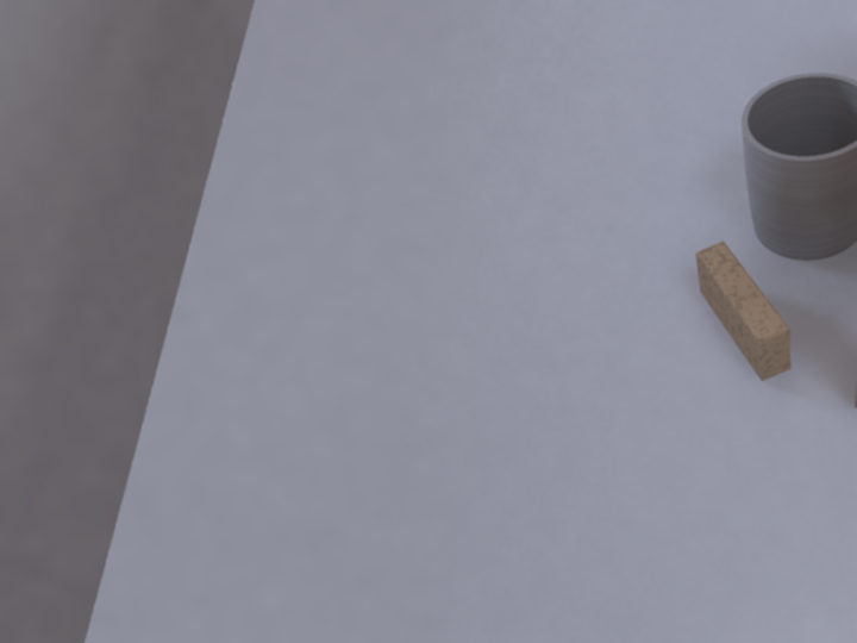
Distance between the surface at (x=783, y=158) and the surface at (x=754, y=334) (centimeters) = 7
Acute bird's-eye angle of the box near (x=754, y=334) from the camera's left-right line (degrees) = 73
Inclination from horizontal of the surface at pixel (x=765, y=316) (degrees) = 0
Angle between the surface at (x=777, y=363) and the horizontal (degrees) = 90
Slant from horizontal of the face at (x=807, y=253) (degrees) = 85
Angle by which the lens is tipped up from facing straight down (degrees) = 42
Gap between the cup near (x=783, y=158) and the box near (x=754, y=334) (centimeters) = 2
